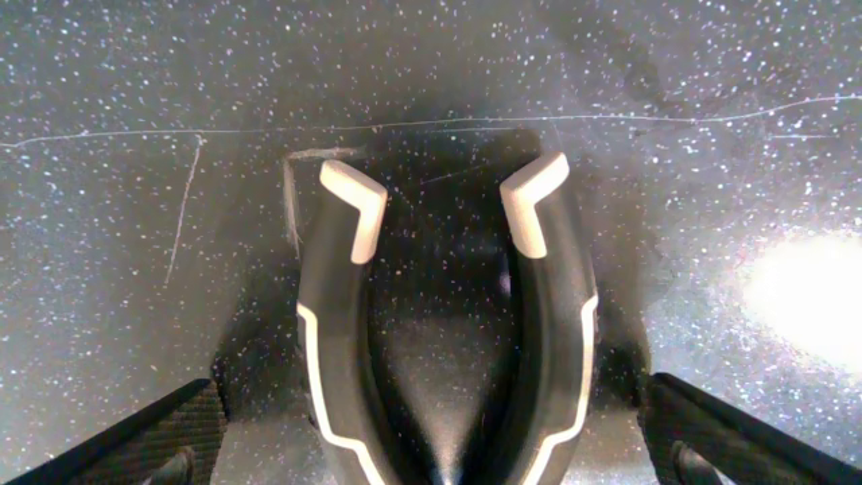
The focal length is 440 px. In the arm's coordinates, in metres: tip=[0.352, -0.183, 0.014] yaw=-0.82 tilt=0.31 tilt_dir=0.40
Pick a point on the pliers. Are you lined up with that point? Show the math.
Pliers: at (531, 450)
Spot straight below the gripper: (422, 401)
Offset right in the picture ≈ 0.020 m
Offset up in the picture ≈ -0.001 m
Picture right, in the arm's axes = (cos(yaw), sin(yaw)) = (cos(-0.82), sin(-0.82)) = (0.682, -0.731)
Picture up, in the arm's axes = (-sin(yaw), cos(yaw)) = (0.731, 0.682)
Move = offset right × picture right + offset up × picture up = 0.020 × (0.682, -0.731) + (-0.001) × (0.731, 0.682) = (0.013, -0.015) m
Target = tip + move = (0.352, -0.183) + (0.013, -0.015) = (0.365, -0.198) m
Length of the move = √(0.013² + (-0.015)²) = 0.01985 m
Lined up (within 0.02 m)? 0.01985 < 0.02, so yes
